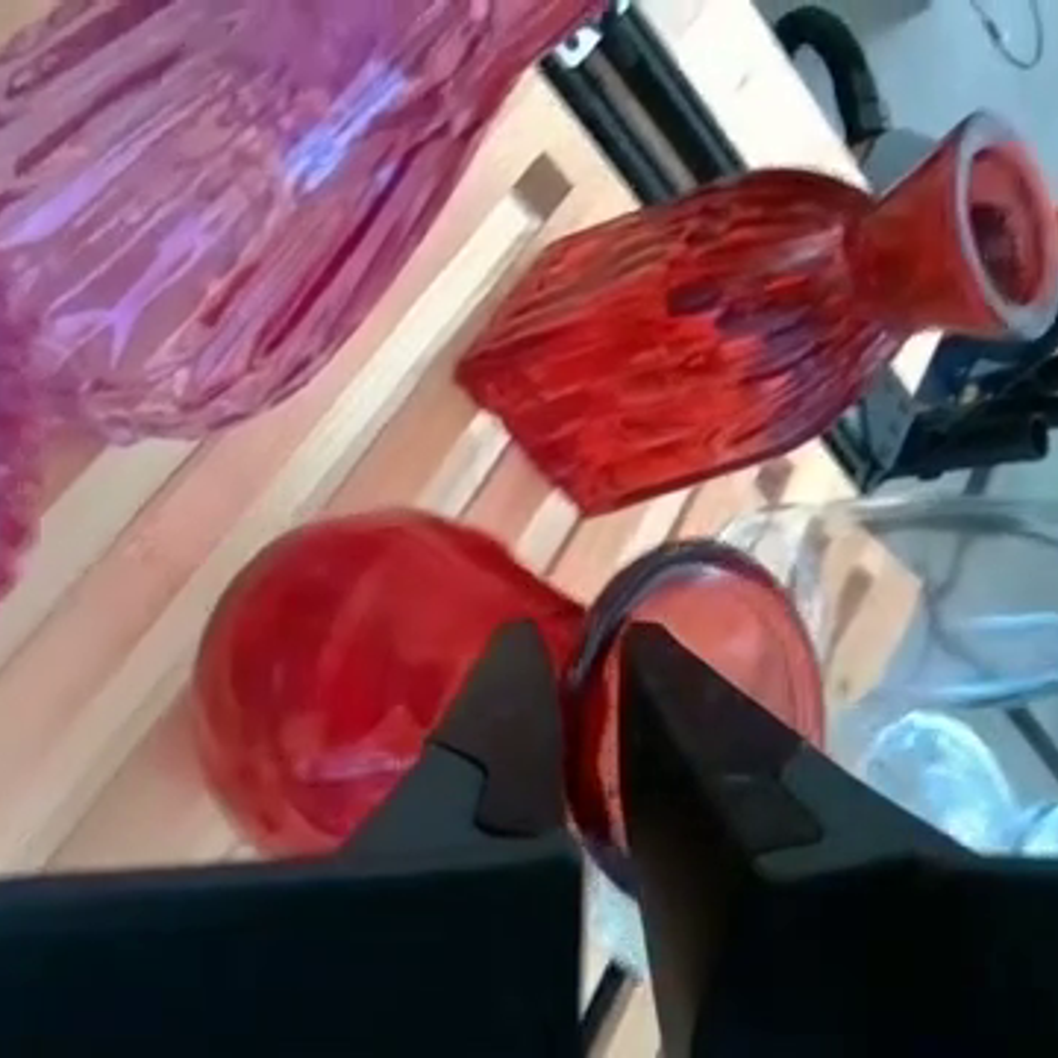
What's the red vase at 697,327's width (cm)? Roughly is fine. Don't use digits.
Five centimetres.
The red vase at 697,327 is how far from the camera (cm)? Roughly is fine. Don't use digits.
Eighteen centimetres.
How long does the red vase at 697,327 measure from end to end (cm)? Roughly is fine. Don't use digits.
Eleven centimetres.
